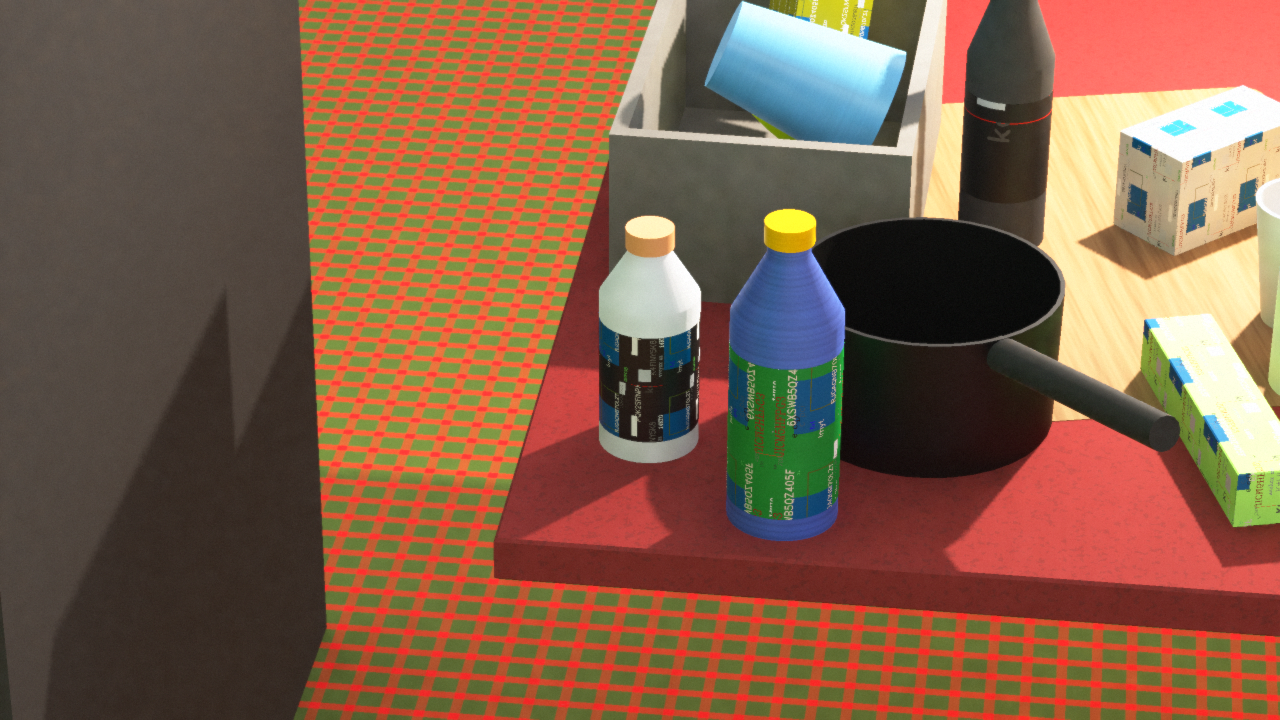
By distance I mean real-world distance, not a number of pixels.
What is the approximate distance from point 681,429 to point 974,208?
1.131 feet

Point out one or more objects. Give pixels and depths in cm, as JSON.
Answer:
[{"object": "cup", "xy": [805, 76], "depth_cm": 241.8}, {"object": "bottle", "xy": [649, 349], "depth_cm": 223.8}]

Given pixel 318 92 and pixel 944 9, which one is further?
pixel 318 92

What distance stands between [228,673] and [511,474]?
68.2 centimetres

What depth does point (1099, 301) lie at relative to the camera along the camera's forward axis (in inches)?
96.94

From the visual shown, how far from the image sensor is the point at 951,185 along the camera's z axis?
2611 mm

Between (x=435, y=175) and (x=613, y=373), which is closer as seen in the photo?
(x=613, y=373)

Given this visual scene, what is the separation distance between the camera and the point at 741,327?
2145mm

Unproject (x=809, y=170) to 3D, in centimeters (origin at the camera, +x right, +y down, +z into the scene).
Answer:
(11.1, -12.4, 239.9)

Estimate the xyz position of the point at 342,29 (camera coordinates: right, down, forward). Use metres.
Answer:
(-0.363, -0.403, 4.460)

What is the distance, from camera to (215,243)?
277.7cm

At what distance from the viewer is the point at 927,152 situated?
2556 mm

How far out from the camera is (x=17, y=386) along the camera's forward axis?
2.262m

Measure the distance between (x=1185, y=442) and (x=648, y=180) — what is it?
0.397m

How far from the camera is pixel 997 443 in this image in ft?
7.425

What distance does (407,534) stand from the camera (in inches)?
136.44

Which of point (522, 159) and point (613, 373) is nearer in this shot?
point (613, 373)

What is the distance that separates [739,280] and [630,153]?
0.116 meters
